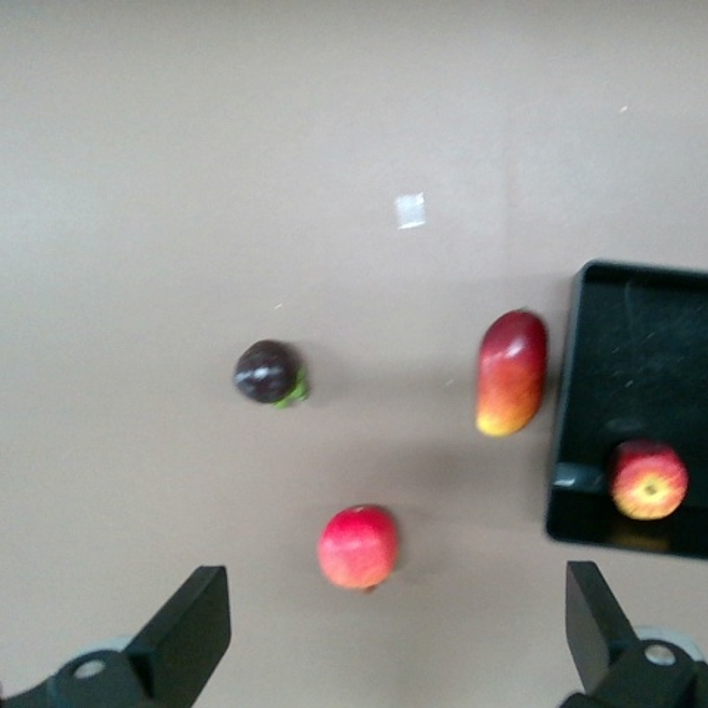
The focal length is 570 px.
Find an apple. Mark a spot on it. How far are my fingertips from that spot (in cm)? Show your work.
Where the fingertips would meet: pixel (400, 576), depth ≈ 16.4 cm
Apple: pixel (646, 471), depth ≈ 51.9 cm
Ahead = object depth − fingertip depth = 51.9 − 16.4 = 35.5 cm
Right of the fingertips ≈ 20.2 cm
Down from the fingertips ≈ 3.9 cm
Total distance = √(ahead² + right² + down²) = √(35.5² + 20.2² + 3.9²) = 41.0 cm
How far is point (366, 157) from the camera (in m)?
0.541
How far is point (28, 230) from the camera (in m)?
0.587
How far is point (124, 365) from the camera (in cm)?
60.4
